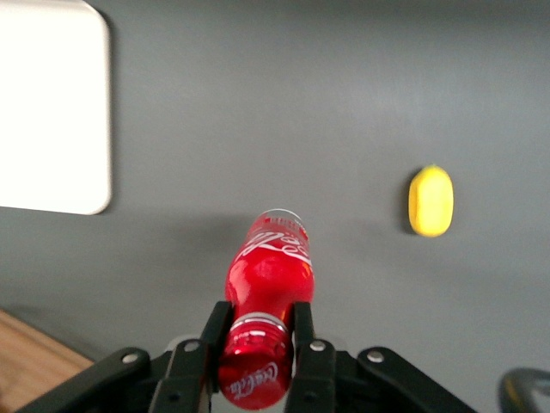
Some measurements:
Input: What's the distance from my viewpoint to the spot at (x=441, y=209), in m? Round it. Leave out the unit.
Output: 0.41
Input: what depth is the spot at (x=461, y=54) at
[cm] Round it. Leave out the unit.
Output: 41
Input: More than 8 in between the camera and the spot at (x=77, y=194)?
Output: yes
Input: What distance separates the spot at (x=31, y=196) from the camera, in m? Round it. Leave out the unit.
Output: 0.45
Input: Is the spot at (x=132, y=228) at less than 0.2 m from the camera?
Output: no
